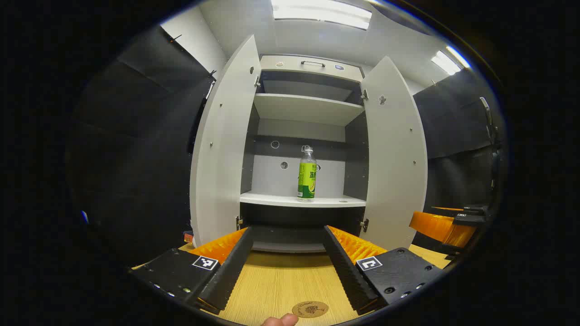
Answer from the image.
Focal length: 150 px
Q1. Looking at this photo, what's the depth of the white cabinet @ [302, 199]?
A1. 0.471 metres

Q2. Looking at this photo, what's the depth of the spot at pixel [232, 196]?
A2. 0.362 metres

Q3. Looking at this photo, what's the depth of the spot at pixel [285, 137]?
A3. 0.712 metres

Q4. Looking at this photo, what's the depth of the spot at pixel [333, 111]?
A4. 0.579 metres

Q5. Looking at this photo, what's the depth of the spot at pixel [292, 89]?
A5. 0.641 metres

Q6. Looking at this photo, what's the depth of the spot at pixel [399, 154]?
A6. 0.308 metres

